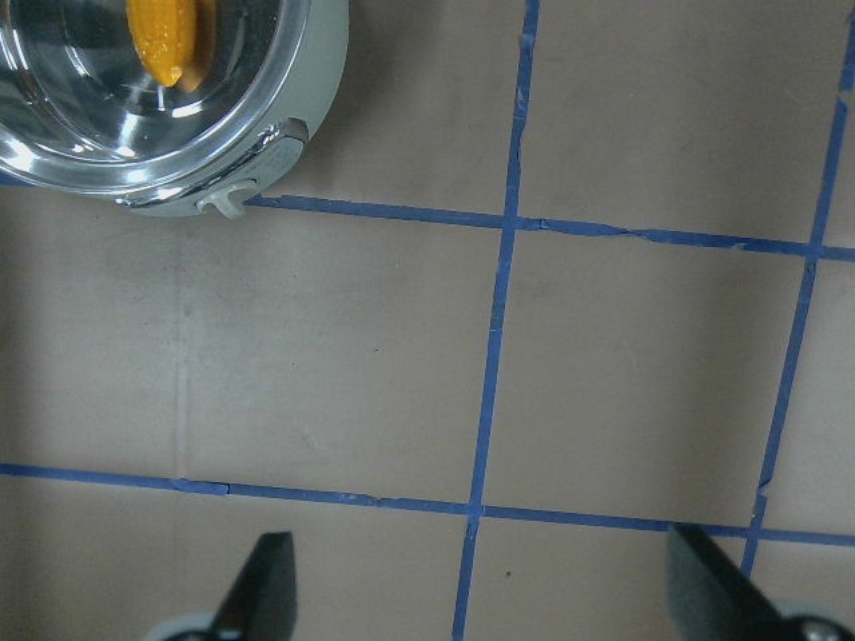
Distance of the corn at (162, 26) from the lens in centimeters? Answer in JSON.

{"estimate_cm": 37}

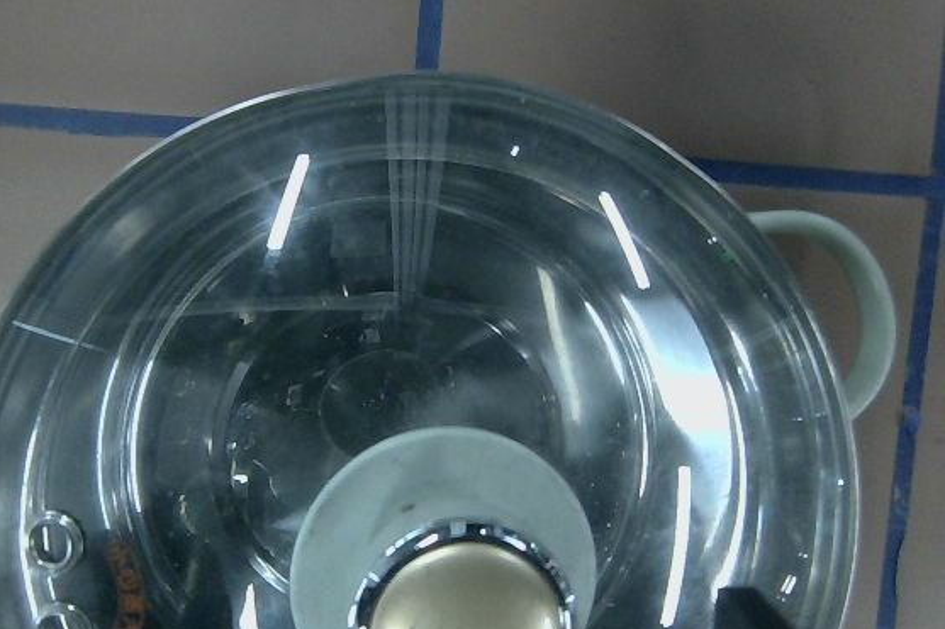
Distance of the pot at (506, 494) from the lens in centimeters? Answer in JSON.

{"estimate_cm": 16}

